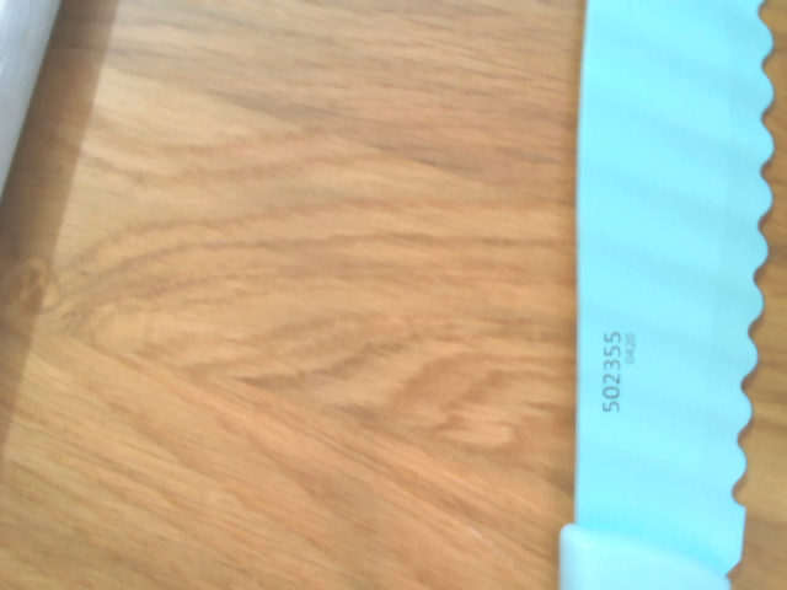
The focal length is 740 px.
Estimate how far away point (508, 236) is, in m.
0.140
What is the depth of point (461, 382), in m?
0.141
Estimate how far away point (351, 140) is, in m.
0.138
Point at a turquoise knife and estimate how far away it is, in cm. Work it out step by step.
Pixel: (673, 193)
Edge pixels: (578, 291), (761, 299)
Apparent span = √((761 - 578)² + (299 - 291)²) = 183 px
Physical span ≈ 3.5 cm
Distance = focal length · physical span / apparent span = 740 · 3.5 / 183 = 14.2 cm
